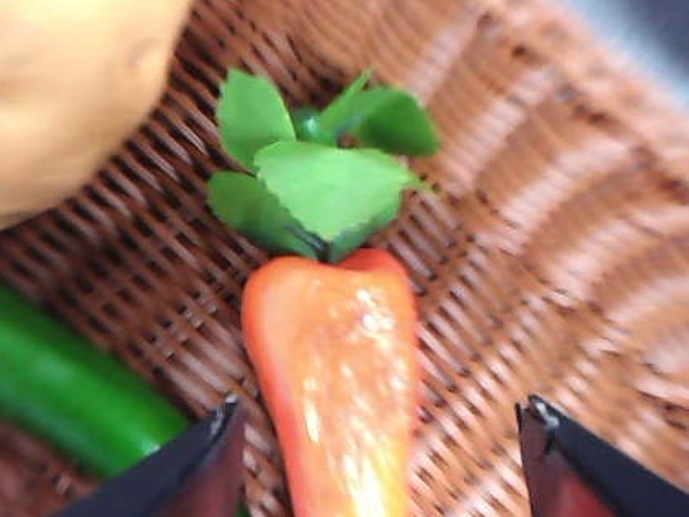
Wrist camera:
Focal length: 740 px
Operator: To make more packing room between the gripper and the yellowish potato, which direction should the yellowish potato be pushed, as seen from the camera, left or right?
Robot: Left
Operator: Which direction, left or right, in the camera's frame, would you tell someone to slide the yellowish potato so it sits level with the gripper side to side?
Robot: Right
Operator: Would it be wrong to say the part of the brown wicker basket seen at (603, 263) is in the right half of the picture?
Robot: No
